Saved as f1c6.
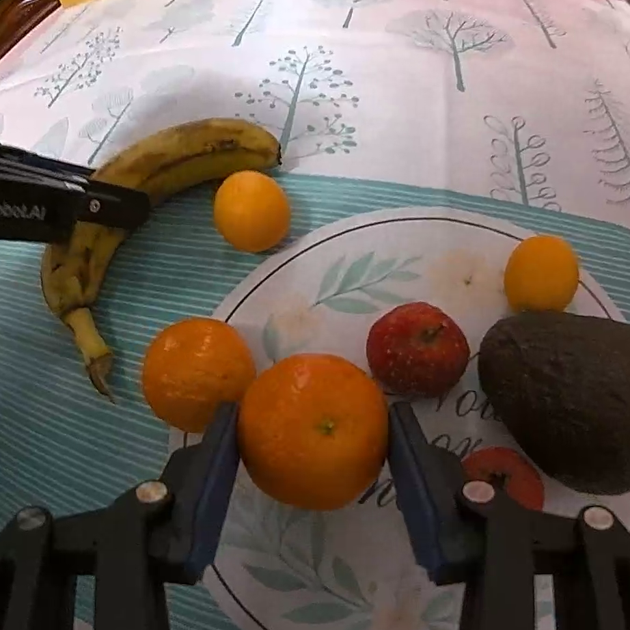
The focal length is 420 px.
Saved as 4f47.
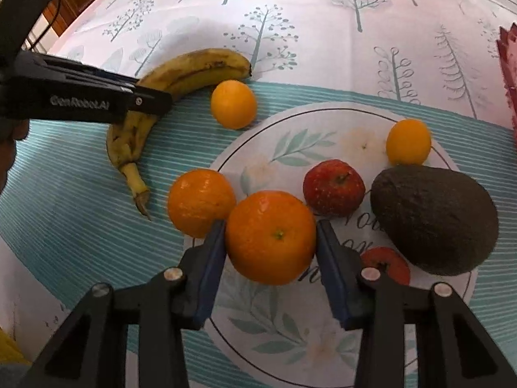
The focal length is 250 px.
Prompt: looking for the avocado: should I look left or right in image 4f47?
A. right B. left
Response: A

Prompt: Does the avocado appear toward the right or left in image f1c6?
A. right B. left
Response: A

